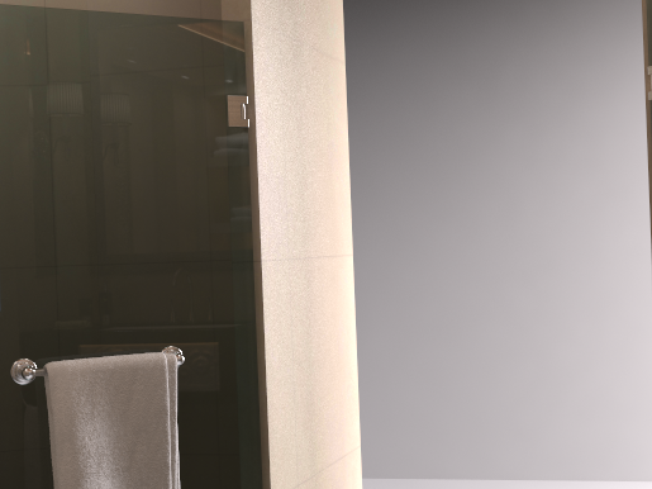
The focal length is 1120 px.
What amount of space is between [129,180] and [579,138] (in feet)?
8.08

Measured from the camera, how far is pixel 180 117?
21.1ft

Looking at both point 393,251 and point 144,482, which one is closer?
point 144,482

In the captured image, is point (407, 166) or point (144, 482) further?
point (407, 166)

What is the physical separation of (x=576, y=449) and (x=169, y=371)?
317 centimetres

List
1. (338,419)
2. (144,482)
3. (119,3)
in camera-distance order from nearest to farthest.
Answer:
(144,482) → (338,419) → (119,3)

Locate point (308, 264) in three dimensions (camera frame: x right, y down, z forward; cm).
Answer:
(-5, 6, 331)

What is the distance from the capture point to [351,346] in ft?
12.1

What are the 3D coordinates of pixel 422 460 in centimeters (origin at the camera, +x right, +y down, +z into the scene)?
(49, 110, 568)

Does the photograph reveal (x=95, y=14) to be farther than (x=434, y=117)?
Yes

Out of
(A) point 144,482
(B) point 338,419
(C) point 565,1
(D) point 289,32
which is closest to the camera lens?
(A) point 144,482

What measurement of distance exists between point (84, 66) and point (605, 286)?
311cm

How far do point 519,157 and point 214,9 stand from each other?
2.25 m

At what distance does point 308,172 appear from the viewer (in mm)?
3345

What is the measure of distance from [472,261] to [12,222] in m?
2.43

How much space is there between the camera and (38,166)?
6.18 m

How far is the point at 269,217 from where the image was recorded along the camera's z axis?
303 centimetres

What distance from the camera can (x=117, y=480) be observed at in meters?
2.71

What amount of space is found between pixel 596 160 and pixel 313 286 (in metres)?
2.49

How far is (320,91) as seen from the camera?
11.4ft

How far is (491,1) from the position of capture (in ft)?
18.2

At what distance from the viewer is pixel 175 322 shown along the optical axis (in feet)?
20.3

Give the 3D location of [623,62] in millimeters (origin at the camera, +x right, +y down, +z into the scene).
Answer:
(1436, -879, 5326)
